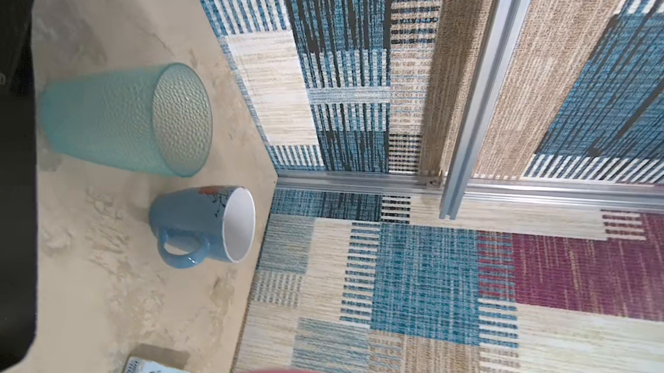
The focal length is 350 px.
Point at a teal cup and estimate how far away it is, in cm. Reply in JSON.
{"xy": [128, 119], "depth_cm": 23.9}
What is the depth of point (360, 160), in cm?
74.5
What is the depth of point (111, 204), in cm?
34.6
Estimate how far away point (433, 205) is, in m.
0.750
